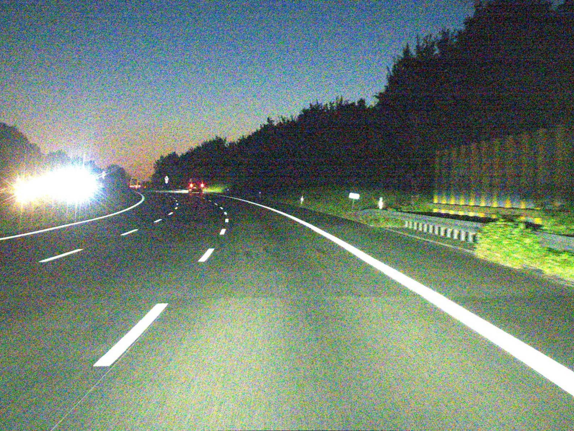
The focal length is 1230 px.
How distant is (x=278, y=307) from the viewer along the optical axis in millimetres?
16734

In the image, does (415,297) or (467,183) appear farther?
(467,183)

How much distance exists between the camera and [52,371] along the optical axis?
416 inches

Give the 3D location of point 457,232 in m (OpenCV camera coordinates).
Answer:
(5.64, 0.56, 40.54)

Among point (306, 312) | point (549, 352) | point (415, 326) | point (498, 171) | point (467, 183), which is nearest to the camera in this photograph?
point (549, 352)

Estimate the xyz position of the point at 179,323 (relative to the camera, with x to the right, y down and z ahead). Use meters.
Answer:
(-1.30, 1.30, 14.91)

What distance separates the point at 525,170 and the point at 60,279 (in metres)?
18.0

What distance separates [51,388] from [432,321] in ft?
20.9

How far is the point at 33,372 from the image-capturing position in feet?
35.1

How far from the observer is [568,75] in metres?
51.1

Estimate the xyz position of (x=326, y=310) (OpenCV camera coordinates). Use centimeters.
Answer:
(53, 126, 1644)

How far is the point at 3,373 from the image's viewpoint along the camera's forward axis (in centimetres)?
1059

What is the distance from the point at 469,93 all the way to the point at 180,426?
55.5 metres

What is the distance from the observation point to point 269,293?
62.2 ft

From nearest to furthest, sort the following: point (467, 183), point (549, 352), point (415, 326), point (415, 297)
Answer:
point (549, 352)
point (415, 326)
point (415, 297)
point (467, 183)

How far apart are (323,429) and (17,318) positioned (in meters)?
8.15

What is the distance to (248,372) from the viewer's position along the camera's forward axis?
10.7 metres

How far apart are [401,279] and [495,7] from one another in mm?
47691

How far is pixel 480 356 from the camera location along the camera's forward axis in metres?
11.7

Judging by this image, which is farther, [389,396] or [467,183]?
[467,183]

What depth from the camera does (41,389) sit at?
975 cm

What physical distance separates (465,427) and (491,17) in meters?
56.0

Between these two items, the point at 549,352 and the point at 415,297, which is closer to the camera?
the point at 549,352
